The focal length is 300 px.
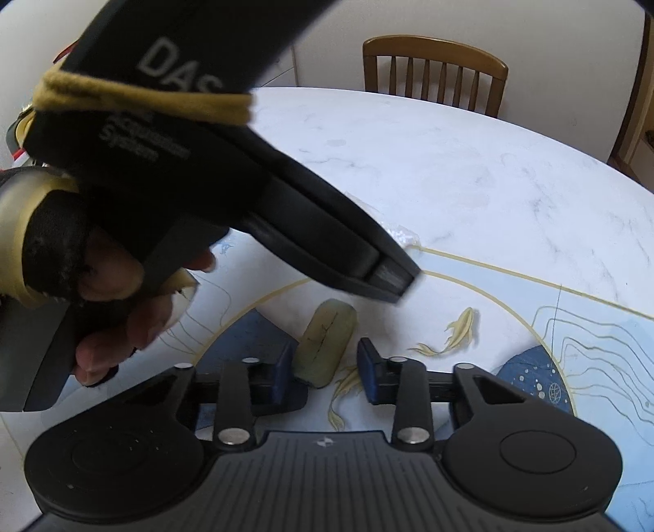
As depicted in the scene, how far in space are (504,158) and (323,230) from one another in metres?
0.320

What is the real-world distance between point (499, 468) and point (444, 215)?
0.223 meters

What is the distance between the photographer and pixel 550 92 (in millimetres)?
689

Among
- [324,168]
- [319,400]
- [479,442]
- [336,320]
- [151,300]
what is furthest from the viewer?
[324,168]

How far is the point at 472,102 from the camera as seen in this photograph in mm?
776

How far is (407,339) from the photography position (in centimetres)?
17.5

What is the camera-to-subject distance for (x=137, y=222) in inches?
2.80

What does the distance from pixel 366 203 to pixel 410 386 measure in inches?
7.63

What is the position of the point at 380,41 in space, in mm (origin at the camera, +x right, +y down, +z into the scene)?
(172, -699, 719)

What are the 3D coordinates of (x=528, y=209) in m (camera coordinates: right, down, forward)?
(0.194, -0.060, 0.238)

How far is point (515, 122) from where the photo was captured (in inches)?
33.03

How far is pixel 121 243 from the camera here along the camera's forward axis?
7.3 centimetres

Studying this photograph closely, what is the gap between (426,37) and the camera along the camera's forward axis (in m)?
0.681

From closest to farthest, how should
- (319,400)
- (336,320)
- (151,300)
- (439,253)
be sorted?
1. (151,300)
2. (319,400)
3. (336,320)
4. (439,253)

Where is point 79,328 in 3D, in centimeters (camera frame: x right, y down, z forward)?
(-9.0, 2.0, 8.5)

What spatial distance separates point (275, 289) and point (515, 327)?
6.46 inches

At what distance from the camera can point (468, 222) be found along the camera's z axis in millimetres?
232

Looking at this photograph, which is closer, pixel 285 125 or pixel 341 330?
pixel 341 330

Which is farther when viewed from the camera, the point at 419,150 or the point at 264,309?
the point at 419,150

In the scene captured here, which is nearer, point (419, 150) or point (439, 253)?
point (439, 253)

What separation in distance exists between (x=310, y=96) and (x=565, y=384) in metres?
0.476

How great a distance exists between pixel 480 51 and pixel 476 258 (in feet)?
2.726

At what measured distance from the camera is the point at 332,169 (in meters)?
0.286
